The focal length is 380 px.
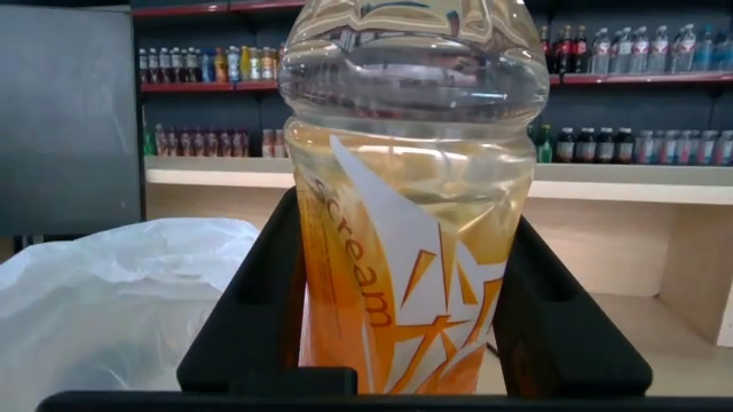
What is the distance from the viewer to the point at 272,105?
73.08 inches

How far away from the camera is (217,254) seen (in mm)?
368

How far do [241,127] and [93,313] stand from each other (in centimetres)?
174.5

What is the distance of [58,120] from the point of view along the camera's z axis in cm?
45.9

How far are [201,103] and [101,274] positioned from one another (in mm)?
1817

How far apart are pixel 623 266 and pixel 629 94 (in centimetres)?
144.1

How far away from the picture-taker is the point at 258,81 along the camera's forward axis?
5.410ft

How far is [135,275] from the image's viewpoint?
0.32 meters

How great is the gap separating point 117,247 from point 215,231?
8.4 centimetres

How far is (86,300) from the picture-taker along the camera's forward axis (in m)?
0.30

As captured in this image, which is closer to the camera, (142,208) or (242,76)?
(142,208)

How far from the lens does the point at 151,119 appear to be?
1.97 metres

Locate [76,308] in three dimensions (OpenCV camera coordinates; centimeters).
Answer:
(-22.6, 8.0, 29.3)

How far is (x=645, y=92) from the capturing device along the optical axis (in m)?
1.55

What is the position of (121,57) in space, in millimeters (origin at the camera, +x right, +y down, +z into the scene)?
(-299, -184, 461)

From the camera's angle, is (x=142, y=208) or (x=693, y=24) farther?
(x=693, y=24)

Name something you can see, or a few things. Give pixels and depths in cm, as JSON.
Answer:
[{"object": "dark shelves", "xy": [641, 79], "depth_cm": 145.9}]
